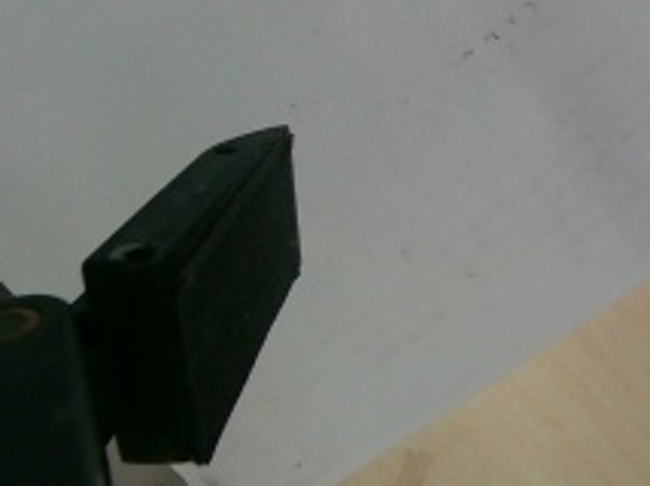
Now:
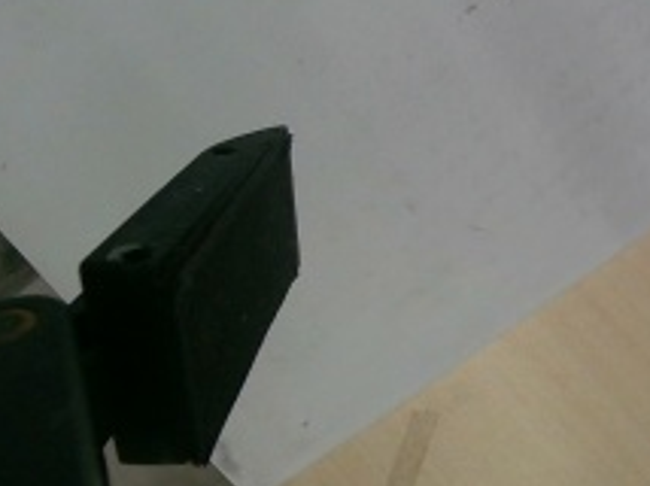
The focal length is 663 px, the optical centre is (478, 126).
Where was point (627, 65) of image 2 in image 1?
[627, 111]
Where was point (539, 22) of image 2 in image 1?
[537, 68]
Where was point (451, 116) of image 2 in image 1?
[446, 162]
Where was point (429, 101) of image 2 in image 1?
[424, 147]
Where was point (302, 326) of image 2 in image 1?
[294, 369]
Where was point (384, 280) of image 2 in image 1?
[377, 325]
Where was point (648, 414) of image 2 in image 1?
[645, 457]
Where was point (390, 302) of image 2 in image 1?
[383, 346]
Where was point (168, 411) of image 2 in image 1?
on the gripper
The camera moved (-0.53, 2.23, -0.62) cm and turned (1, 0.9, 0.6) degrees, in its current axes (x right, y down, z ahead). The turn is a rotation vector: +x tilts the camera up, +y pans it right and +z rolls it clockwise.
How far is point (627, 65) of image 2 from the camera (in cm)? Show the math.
Same point in image 1: (627, 111)
Lens distortion: small
Corrected for the turn = (627, 111) rotated by (-1, -0.9, -0.6) degrees = (616, 121)
Disparity in y = 121 - 65 = 56 px
Pixels from centre = 121 - 126 = -5 px
Depth = (focal length * move down - pixels from centre * move ahead) / disparity = (663 * 2.23 - (-5) * (-0.62)) / 56 = (1478.49 - 3.1) / 56 = 1475.39 / 56 = 26.3 cm
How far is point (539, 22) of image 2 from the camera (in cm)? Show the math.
Same point in image 1: (537, 68)
Lens distortion: small
Corrected for the turn = (537, 68) rotated by (-1, -0.9, -0.6) degrees = (526, 79)
Disparity in y = 79 - 22 = 57 px
Pixels from centre = 79 - 126 = -47 px
Depth = (focal length * move down - pixels from centre * move ahead) / disparity = (663 * 2.23 - (-47) * (-0.62)) / 57 = (1478.49 - 29.14) / 57 = 1449.35 / 57 = 25.4 cm
